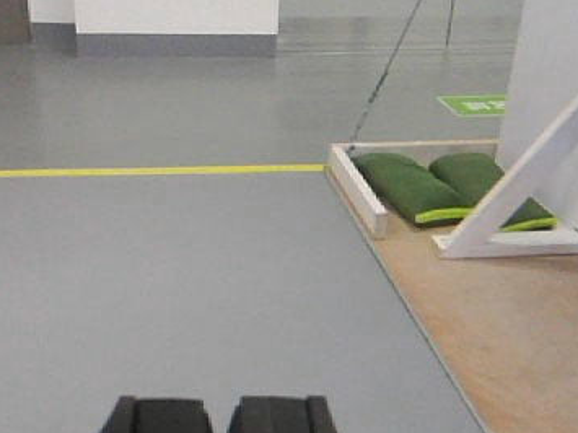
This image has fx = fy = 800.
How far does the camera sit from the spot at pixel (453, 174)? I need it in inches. 95.3 inches.
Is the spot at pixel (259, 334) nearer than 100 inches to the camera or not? Yes.
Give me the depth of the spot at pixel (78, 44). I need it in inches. 149.0 inches.
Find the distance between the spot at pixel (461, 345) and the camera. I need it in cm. 172.2 centimetres.
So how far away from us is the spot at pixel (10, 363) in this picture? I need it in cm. 159.0 centimetres.
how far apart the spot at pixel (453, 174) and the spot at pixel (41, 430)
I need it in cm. 145.7 centimetres.
